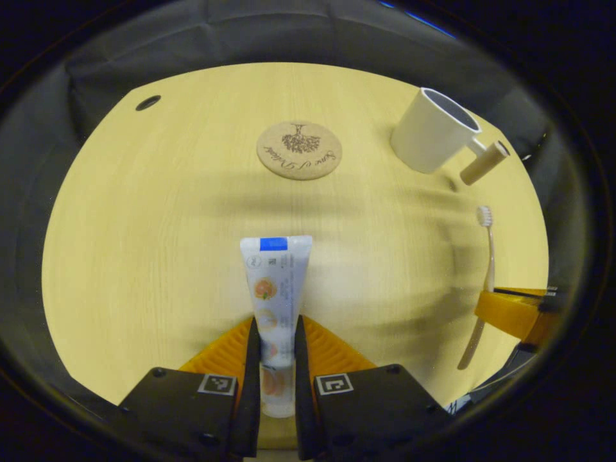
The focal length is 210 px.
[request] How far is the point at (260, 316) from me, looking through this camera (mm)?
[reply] 95
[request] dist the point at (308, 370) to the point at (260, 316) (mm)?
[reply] 41
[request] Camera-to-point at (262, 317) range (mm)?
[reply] 96
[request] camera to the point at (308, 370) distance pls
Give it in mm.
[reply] 73
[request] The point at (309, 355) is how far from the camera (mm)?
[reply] 88
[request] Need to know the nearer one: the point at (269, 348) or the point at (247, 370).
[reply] point at (247, 370)
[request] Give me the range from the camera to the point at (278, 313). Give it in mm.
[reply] 96
